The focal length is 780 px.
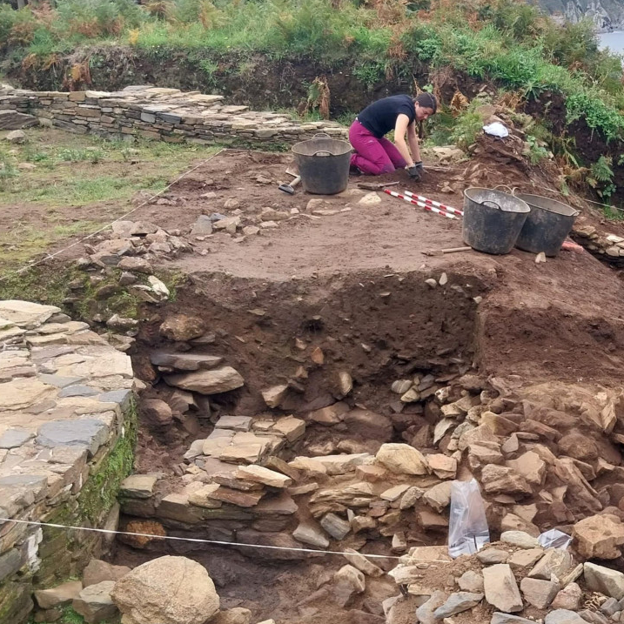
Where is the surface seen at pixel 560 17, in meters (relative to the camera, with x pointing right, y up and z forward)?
(4.80, 5.68, 15.52)

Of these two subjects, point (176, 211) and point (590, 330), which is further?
point (176, 211)

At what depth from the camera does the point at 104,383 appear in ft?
16.8

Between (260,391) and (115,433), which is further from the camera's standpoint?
(260,391)

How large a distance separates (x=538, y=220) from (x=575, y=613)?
15.9 ft

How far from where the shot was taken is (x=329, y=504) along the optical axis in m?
4.83

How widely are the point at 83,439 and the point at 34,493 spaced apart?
574mm

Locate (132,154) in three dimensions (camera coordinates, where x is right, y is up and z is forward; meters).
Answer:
(-2.39, 2.09, 10.53)

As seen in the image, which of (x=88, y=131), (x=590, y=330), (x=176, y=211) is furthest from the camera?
(x=88, y=131)

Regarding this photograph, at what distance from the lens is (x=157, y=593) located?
3.82 metres

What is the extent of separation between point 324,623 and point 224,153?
23.8 ft

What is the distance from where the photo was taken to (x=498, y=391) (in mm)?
5513

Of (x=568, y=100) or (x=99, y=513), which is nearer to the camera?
(x=99, y=513)

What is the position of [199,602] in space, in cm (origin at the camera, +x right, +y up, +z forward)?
(-56, -145, 383)

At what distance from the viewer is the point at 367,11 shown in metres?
14.0

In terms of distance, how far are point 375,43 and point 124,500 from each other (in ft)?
32.4

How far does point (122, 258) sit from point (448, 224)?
3.13 m

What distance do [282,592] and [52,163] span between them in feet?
25.0

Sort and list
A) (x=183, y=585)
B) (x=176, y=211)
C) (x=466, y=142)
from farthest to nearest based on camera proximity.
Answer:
1. (x=466, y=142)
2. (x=176, y=211)
3. (x=183, y=585)

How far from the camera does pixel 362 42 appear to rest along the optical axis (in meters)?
12.9

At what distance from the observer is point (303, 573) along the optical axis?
4659 mm

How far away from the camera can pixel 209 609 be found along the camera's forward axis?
3865 mm

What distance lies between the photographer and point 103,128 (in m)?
11.9
